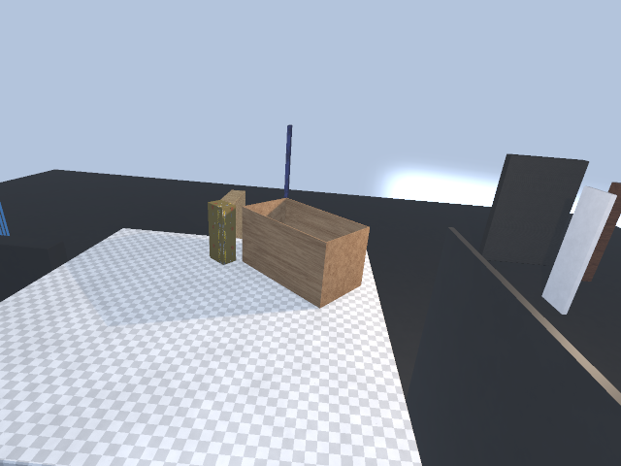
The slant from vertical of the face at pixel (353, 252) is 0 degrees.
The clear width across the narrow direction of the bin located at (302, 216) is 6.9 inches.
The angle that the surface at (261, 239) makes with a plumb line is 0 degrees.
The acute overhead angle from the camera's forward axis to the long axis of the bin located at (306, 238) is 48 degrees.
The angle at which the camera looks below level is 21 degrees.
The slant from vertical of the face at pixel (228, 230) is 0 degrees.
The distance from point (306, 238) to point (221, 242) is 12.3 inches.
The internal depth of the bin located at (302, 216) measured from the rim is 7.1 inches.
